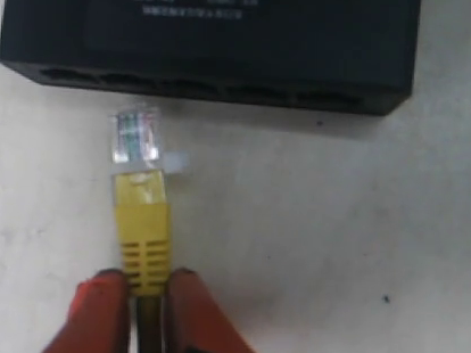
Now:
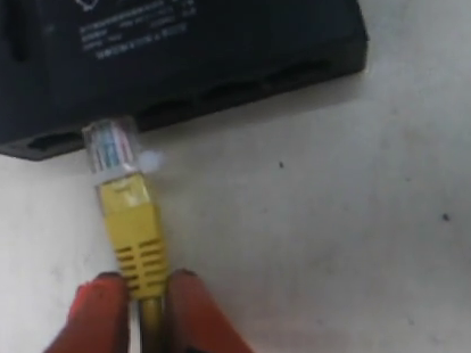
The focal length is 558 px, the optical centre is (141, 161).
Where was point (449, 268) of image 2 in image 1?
[374, 345]
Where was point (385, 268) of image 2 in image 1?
[317, 327]
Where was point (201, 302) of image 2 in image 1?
on the gripper
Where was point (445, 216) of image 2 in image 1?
[386, 298]
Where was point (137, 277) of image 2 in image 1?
moved
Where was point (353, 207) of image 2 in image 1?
[306, 263]
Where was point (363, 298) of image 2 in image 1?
[288, 349]
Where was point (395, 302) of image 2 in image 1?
out of view
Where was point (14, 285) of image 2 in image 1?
out of view
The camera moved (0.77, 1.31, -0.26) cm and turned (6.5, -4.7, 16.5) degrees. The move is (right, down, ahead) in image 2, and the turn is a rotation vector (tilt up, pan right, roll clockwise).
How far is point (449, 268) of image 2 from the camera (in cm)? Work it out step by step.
In image 1: (374, 345)
Lens distortion: small
Corrected for the turn = (374, 345) rotated by (-6.5, 4.7, -16.5) degrees = (496, 339)
Parallax in y = 339 - 268 = 71 px
Pixels from centre = 339 - 161 = 178 px
Depth = (focal length * move down - pixels from centre * move ahead) / parallax = (558 * 1.31 - 178 * (-0.26)) / 71 = (730.98 - (-46.28)) / 71 = 777.26 / 71 = 10.9 cm
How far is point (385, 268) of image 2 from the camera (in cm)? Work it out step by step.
In image 1: (317, 327)
Lens distortion: small
Corrected for the turn = (317, 327) rotated by (-6.5, 4.7, -16.5) degrees = (429, 336)
Parallax in y = 336 - 268 = 68 px
Pixels from centre = 336 - 161 = 175 px
Depth = (focal length * move down - pixels from centre * move ahead) / parallax = (558 * 1.31 - 175 * (-0.26)) / 68 = (730.98 - (-45.5)) / 68 = 776.48 / 68 = 11.4 cm
